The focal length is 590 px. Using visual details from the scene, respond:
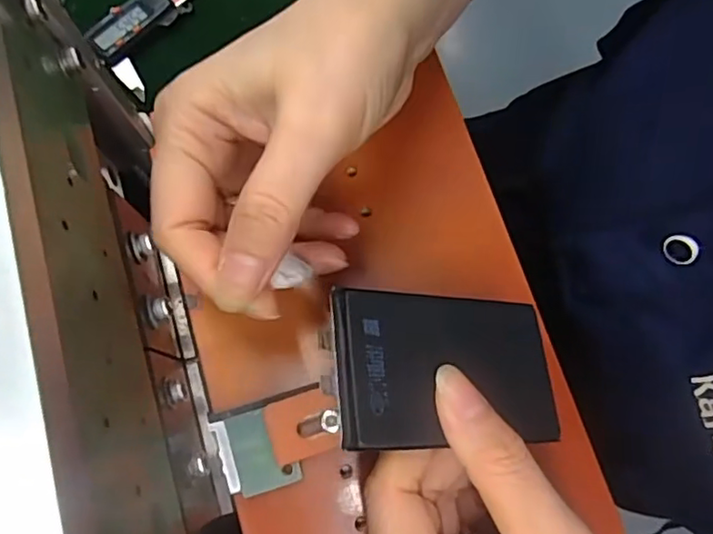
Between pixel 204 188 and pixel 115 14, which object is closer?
pixel 204 188

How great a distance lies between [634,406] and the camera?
23.1 cm

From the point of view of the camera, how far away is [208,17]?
41.2cm

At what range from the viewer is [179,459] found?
0.652ft

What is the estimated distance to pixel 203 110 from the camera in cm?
17.7

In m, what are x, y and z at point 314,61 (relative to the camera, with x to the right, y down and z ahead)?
(-0.012, -0.059, 0.169)

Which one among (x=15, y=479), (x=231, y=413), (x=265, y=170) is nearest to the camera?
(x=15, y=479)

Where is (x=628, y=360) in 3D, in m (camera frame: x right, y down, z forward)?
(0.108, 0.037, 0.235)

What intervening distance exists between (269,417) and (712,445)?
15.8 cm

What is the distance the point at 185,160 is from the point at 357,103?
55mm

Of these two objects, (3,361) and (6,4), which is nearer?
(3,361)

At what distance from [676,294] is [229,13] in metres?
0.341

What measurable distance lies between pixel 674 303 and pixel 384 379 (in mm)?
119

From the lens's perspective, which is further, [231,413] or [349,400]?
[231,413]

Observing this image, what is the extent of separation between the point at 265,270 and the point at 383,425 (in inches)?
2.23

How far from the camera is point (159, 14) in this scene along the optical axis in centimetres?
40.3

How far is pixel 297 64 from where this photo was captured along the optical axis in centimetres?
16.8

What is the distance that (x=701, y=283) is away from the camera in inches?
8.29

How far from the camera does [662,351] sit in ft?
0.729

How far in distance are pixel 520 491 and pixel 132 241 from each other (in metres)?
0.156

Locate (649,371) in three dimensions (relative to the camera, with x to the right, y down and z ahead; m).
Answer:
(0.112, 0.040, 0.226)

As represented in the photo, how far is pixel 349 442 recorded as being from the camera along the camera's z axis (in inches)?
6.60

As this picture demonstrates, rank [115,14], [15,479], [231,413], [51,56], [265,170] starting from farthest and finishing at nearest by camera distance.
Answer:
[115,14]
[231,413]
[51,56]
[265,170]
[15,479]
